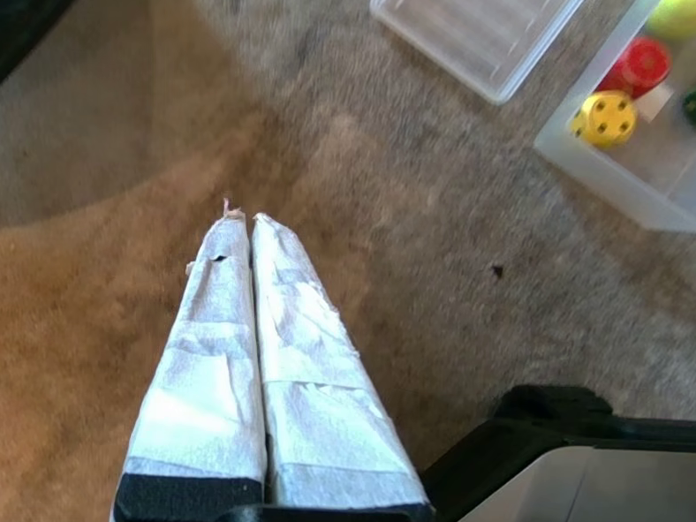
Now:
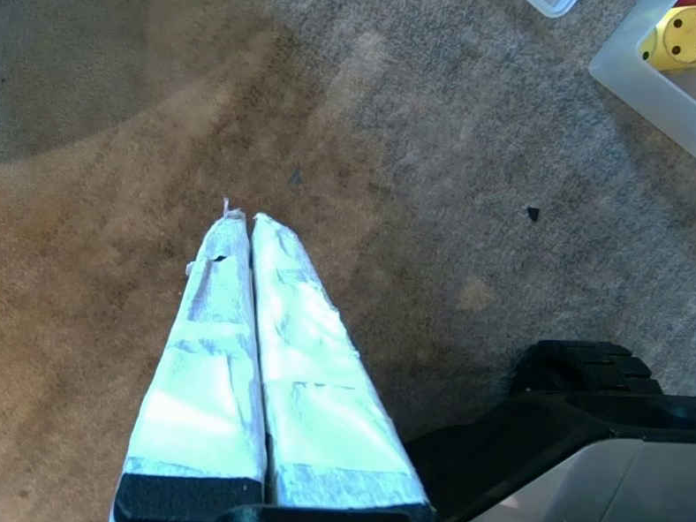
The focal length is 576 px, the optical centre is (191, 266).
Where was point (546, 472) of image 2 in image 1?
[512, 479]
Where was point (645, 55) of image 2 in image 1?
[577, 133]
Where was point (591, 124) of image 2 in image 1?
[541, 192]
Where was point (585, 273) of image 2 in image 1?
[549, 325]
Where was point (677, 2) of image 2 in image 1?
[595, 89]
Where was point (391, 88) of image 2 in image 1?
[365, 161]
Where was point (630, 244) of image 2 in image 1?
[587, 298]
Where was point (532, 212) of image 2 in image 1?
[496, 270]
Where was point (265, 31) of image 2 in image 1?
[254, 113]
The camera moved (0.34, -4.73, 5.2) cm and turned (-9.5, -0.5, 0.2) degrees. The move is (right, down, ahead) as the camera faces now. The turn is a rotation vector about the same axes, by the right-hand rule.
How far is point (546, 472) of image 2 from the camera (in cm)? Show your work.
Match in image 1: (512, 479)
Lens distortion: small
With the camera's turn undone = (512, 479) rotated by (9.5, 0.5, -0.2) degrees = (504, 375)
Disparity in y = 375 - 472 = -97 px
Pixels from centre = 375 - 266 = 109 px
Depth = (focal length · move down - pixels from centre · move ahead) / disparity = (576 · (-4.73) - 109 · 5.2) / (-97) = (-2724.48 - 566.8) / (-97) = -3291.28 / (-97) = 33.9 cm
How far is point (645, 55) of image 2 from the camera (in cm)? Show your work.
Match in image 1: (577, 133)
Lens distortion: too large to triangulate
Depth ≈ 50.3 cm
